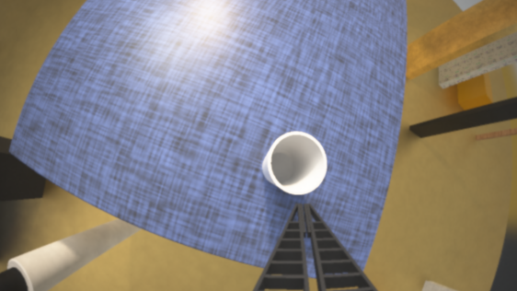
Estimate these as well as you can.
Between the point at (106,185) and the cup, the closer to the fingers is the cup.
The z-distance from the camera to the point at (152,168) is twenty-seven centimetres.
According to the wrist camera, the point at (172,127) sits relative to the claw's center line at four centimetres up.
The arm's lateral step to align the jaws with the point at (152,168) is twenty centimetres left.
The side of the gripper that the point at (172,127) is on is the left.
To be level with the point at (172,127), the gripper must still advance fifteen centimetres.
